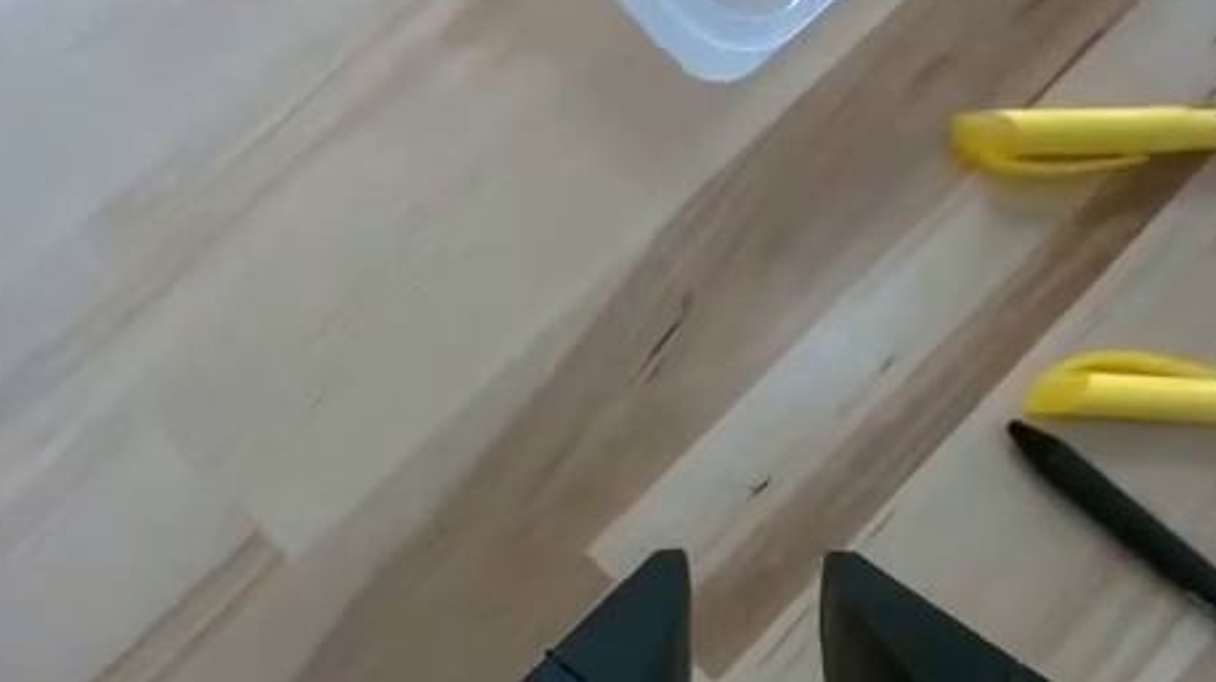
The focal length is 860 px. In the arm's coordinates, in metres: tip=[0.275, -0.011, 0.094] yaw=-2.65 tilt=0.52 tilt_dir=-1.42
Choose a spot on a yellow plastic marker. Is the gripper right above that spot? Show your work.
Yellow plastic marker: pixel (1020, 139)
Going straight down, the gripper lands at: (658, 583)
Gap right in the image ≈ 0.092 m
Gap up in the image ≈ 0.113 m
Image right, in the arm's axes = (cos(yaw), sin(yaw)) = (cos(-2.65), sin(-2.65)) = (-0.882, -0.472)
Image up, in the arm's axes = (-sin(yaw), cos(yaw)) = (0.472, -0.882)
Move = gap right × image right + gap up × image up = 0.092 × (-0.882, -0.472) + 0.113 × (0.472, -0.882) = (-0.028, -0.143) m
Target = tip + move = (0.275, -0.011) + (-0.028, -0.143) = (0.247, -0.154) m
Distance to move = √((-0.028)² + (-0.143)²) = 0.146 m
Lined up (within 0.02 m)? 0.146 ≥ 0.02, so no
